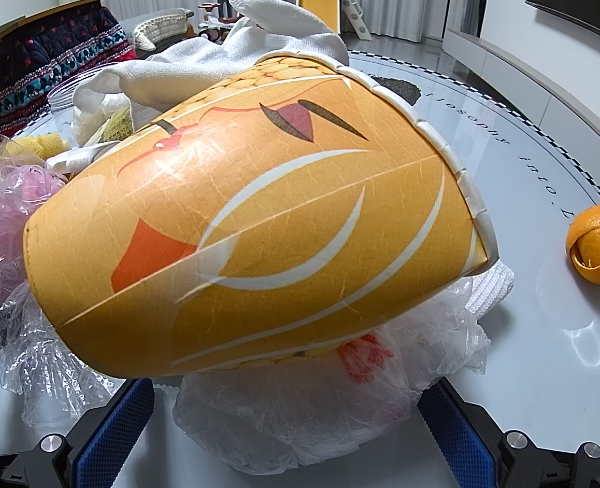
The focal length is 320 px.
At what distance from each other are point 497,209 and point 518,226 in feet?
0.056

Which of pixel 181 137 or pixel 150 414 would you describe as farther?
pixel 150 414

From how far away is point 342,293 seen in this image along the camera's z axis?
56 millimetres

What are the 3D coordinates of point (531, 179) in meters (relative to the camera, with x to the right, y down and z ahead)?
(0.181, -0.057, 0.199)

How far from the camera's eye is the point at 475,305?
0.353 ft

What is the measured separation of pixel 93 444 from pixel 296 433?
0.054m

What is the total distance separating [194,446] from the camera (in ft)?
0.264

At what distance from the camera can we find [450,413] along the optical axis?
0.074 metres

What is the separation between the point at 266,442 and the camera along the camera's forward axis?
7.4cm

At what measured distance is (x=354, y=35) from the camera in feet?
8.827

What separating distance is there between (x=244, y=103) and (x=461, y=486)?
0.112 meters

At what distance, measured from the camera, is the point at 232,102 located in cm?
6.9

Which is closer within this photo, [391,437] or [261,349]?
[261,349]

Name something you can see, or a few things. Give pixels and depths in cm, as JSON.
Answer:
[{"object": "crumpled white plastic bag", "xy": [316, 413], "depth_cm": 7.6}, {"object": "tipped orange paper cup", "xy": [265, 237], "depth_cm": 5.4}]

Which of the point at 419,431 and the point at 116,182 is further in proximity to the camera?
the point at 419,431

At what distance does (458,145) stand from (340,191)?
0.690 ft

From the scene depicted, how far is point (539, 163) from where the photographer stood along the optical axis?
22.3 cm

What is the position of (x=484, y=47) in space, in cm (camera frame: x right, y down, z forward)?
(107.4, -118.4, 136.6)
